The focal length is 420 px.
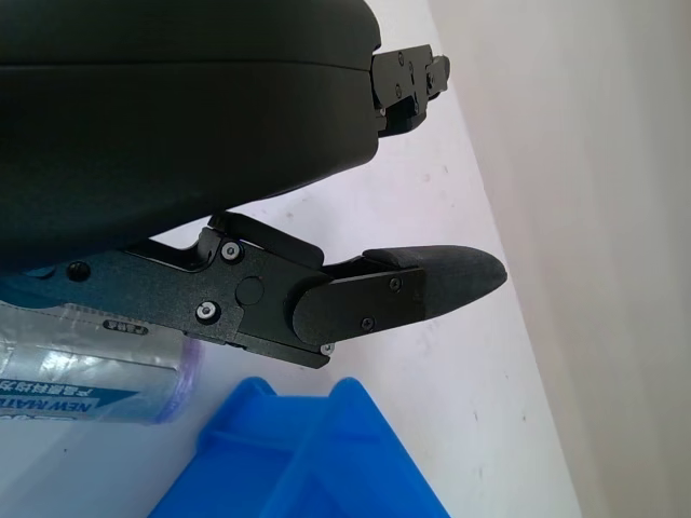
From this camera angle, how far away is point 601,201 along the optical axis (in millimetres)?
430

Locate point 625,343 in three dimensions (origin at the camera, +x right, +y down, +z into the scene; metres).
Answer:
(0.317, 0.100, 0.474)

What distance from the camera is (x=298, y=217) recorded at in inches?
9.53

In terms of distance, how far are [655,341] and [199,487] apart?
49.0 cm

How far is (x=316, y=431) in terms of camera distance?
152 millimetres

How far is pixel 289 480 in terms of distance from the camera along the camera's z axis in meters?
0.137

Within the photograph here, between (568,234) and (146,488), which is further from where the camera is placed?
(568,234)

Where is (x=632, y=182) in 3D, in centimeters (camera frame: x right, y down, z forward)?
(27.9, -7.0, 40.7)

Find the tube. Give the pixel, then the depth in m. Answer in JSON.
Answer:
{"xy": [85, 379], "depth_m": 0.115}

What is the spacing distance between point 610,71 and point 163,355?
43.7cm

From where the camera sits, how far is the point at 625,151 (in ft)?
1.312

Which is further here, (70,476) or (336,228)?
(336,228)

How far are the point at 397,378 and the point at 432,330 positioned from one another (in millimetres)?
62

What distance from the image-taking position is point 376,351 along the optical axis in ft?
0.928

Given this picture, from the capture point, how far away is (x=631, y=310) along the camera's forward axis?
45.6cm

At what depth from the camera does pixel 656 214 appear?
15.97 inches

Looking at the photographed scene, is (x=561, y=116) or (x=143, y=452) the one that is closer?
(x=143, y=452)

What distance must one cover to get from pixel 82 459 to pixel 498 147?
455 millimetres
